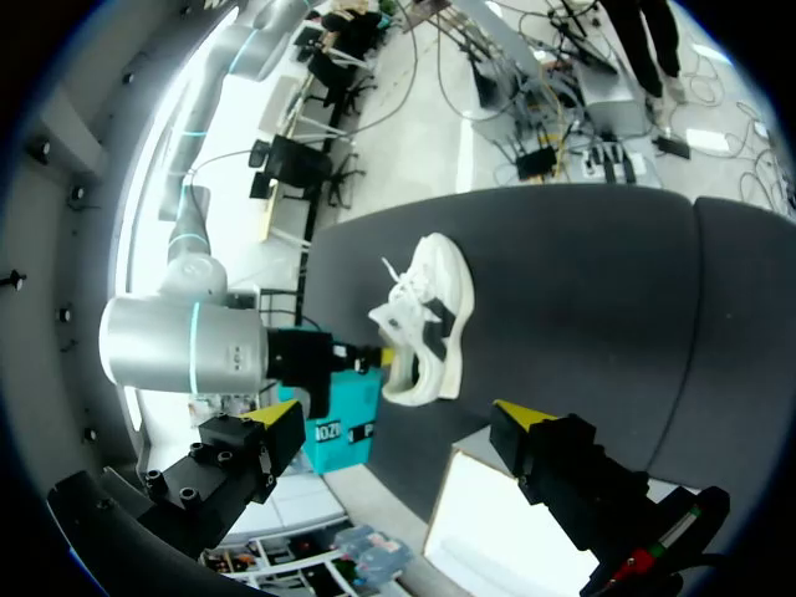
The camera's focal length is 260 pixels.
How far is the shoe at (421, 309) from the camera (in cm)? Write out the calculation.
True size ≈ 27.9 cm
Opposite edges: (405, 405), (434, 234)
Size in the image = √((434 - 405)² + (405 - 234)²) = 173 px
Distance from the camera = focal length · true size / size in the image = 260 · 27.9 / 173 = 41.9 cm
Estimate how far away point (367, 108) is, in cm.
242.6
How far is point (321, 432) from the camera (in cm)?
53.2
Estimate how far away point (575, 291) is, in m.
0.286
